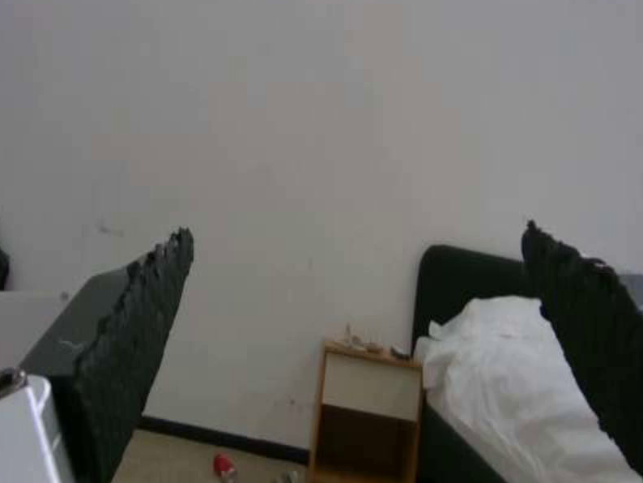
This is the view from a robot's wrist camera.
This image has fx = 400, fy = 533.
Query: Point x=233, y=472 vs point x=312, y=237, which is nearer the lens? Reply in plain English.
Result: The nearer one is point x=233, y=472.
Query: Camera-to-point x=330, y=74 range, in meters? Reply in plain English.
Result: 1.86 metres from the camera.
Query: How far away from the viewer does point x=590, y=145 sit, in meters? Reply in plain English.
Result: Somewhere near 1.86 metres.
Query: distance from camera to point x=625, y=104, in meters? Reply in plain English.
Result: Approximately 1.85 metres.
